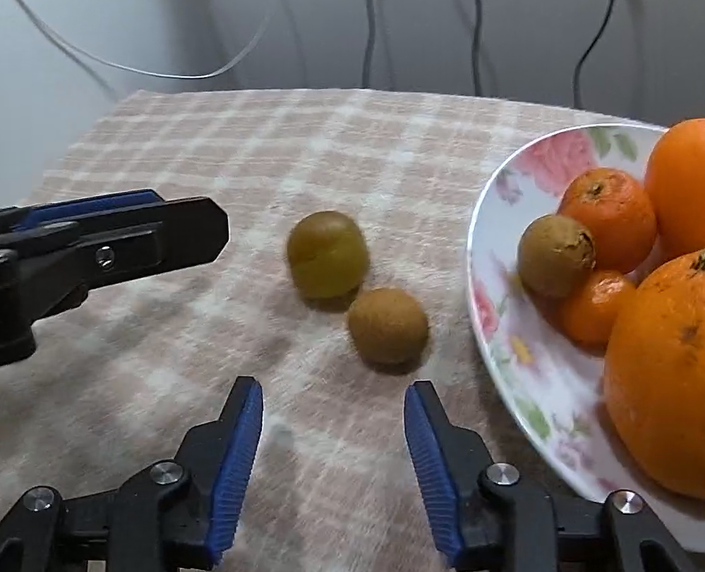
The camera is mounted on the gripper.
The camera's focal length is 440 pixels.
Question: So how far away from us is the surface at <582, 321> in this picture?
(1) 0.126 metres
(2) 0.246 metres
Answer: (1)

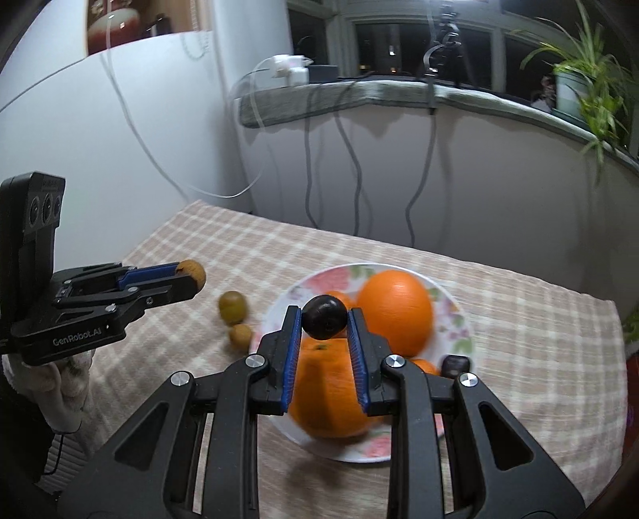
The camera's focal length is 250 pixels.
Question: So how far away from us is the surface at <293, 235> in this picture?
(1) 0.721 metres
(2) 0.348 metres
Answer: (2)

